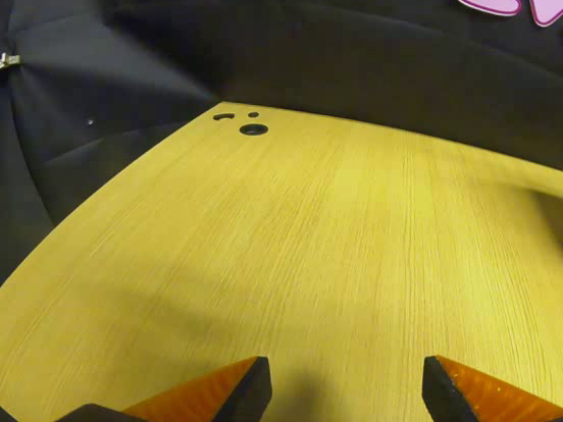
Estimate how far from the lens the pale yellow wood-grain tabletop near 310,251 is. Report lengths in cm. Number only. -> 35.1
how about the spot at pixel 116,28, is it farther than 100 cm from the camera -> no
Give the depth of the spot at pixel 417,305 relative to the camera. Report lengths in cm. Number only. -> 28.5
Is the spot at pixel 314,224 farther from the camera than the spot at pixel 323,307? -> yes
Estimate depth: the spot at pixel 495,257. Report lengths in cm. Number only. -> 33.6
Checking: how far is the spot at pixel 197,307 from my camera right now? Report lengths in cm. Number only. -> 28.6
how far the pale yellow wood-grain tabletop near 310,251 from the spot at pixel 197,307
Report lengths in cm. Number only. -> 13.8
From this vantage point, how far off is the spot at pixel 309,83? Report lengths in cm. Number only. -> 60.2
